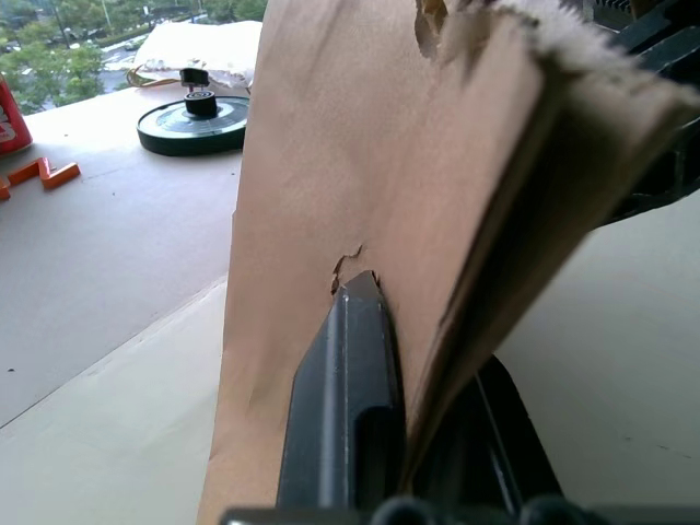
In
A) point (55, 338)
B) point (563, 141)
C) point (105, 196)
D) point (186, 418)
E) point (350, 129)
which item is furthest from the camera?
point (105, 196)

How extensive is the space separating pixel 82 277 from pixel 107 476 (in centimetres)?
12.9

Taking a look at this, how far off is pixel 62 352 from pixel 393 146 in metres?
0.17

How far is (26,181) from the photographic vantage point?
0.34m

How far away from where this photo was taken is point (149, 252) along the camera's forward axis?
9.65 inches

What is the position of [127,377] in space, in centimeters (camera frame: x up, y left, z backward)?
(-4.5, 9.0, -17.1)

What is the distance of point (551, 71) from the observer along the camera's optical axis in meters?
0.07

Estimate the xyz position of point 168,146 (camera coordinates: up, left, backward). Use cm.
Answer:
(10.2, 15.6, -36.5)

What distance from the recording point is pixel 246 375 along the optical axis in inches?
5.27

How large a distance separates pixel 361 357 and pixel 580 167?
0.05 meters

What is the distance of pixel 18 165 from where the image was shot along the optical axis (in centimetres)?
36.6

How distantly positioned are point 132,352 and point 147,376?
1.8 centimetres

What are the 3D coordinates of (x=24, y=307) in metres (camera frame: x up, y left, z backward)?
(-0.021, 0.161, -0.209)

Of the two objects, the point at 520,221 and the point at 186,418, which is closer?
the point at 520,221

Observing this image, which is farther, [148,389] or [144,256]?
[144,256]

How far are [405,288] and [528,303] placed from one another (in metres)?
0.02

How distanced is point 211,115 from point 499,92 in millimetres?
376

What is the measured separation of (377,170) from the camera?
4.08 inches

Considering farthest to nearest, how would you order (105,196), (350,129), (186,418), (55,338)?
1. (105,196)
2. (55,338)
3. (186,418)
4. (350,129)

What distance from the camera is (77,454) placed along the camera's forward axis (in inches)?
5.64

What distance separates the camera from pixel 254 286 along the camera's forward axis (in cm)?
14.6

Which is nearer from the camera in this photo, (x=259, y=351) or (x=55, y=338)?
(x=259, y=351)

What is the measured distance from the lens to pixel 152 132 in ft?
1.23
